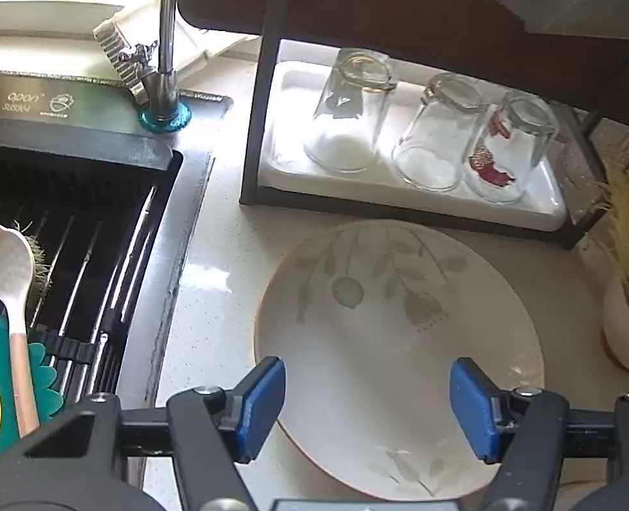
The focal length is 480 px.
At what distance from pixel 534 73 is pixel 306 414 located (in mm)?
309

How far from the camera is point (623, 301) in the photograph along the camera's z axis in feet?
0.967

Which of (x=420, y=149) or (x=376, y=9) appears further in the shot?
(x=420, y=149)

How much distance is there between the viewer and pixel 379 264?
33.4cm

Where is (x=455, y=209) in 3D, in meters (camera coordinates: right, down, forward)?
(0.111, -0.036, 0.374)

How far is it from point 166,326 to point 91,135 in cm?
18.7

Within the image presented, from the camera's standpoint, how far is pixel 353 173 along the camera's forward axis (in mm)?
388

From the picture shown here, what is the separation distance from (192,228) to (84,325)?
13.0 centimetres

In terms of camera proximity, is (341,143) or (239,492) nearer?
(239,492)

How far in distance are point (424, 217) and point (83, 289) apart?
0.287 m

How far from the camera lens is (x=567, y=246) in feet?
1.312

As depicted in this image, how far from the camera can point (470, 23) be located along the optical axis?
12.35 inches

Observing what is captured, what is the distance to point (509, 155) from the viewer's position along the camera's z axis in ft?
1.251

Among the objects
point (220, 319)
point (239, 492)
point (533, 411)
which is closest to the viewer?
point (239, 492)

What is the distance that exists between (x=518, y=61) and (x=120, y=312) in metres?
0.345

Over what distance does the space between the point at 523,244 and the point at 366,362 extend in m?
0.189

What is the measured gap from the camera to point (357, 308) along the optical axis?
32.4cm

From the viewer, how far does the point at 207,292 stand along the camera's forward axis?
1.029ft

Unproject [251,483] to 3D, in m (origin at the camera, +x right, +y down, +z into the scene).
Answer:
(-0.038, 0.127, 0.251)

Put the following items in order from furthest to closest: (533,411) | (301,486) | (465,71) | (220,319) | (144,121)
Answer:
1. (144,121)
2. (465,71)
3. (220,319)
4. (301,486)
5. (533,411)

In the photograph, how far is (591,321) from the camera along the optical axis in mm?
362

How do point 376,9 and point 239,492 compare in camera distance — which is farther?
point 376,9

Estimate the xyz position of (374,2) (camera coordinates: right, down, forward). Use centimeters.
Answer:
(3.8, -17.7, 30.7)
